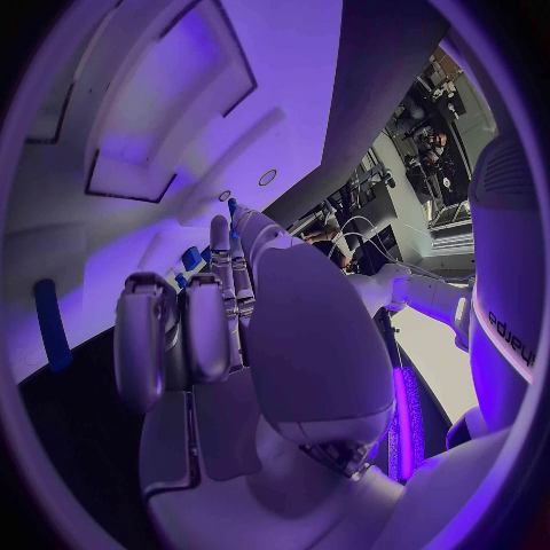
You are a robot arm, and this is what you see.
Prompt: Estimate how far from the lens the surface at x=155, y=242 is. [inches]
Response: 4.6 in.

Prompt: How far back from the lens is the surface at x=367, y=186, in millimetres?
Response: The depth is 1263 mm.

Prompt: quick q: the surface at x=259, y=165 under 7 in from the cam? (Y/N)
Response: Y

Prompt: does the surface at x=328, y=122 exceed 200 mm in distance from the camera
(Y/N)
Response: N

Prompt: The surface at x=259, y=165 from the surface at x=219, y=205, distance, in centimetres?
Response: Roughly 5.0 cm.

